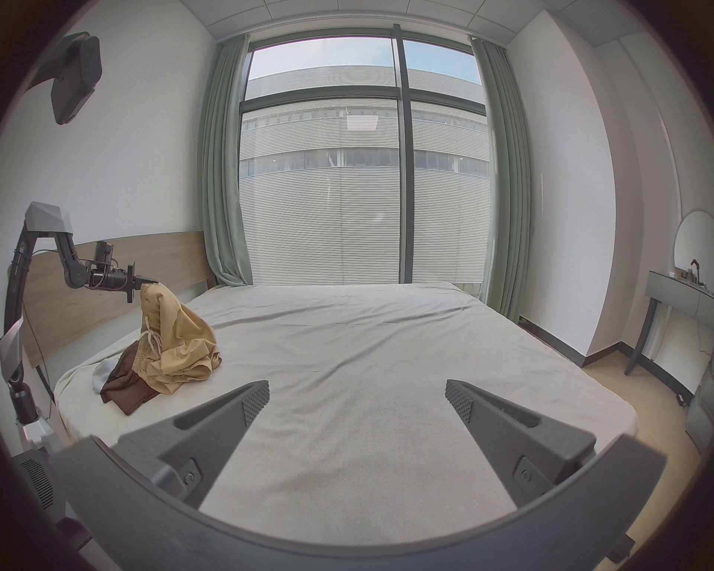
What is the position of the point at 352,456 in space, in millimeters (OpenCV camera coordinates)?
(-8, 315, 286)

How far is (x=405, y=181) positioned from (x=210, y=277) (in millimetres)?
1725

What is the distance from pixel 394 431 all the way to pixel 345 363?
26.8cm

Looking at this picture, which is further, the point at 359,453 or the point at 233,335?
the point at 233,335

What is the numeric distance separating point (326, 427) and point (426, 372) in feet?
1.027

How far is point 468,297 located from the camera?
1.137m

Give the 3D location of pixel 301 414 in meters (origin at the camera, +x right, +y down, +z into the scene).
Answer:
(-0.126, 0.294, 0.384)

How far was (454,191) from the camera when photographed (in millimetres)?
1345

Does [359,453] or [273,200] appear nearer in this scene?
[359,453]

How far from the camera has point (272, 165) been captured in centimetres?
136.4

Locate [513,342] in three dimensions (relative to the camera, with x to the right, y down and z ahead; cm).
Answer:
(60.3, 21.9, 60.1)

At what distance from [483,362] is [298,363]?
58.6 cm

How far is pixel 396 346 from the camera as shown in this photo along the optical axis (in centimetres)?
65.5

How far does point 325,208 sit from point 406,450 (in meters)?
1.553

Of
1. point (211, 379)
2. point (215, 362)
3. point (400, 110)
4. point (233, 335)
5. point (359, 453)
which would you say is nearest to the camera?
point (359, 453)

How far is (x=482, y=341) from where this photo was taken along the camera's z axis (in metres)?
0.638

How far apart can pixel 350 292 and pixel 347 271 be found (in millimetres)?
355

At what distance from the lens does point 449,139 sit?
124.4cm

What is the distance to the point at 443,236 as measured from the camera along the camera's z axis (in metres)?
1.436

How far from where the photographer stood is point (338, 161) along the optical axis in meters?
1.385

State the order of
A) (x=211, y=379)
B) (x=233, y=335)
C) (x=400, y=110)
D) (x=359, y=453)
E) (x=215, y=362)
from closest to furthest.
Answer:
(x=359, y=453)
(x=211, y=379)
(x=215, y=362)
(x=233, y=335)
(x=400, y=110)

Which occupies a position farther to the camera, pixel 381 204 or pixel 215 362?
pixel 381 204

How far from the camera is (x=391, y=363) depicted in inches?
22.00
